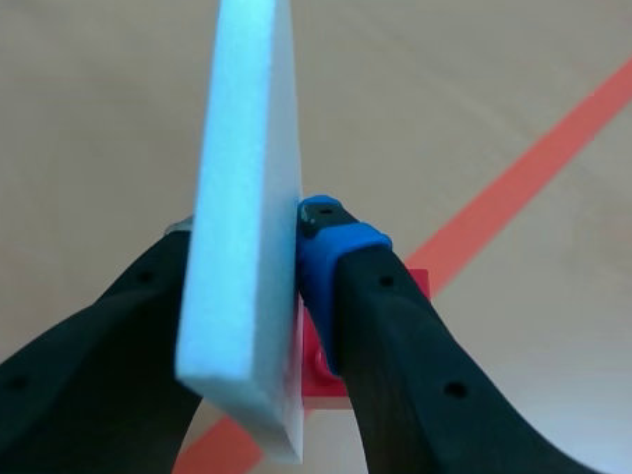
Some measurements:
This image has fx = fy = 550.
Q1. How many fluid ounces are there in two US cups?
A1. Two US cups hold 16 US fluid ounces.

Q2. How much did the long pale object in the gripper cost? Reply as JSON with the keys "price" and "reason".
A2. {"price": null, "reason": "The photo can't show what the object cost."}

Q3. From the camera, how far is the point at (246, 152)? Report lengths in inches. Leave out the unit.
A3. 2.8

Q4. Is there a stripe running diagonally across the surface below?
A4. Yes, there is.

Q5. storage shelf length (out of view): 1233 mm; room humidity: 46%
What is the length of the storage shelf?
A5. 1233 mm

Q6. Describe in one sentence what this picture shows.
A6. A dark gripper with a blue band on one finger holds a long pale blue-white object above a beige surface with a red stripe, with a red object partly visible beneath.

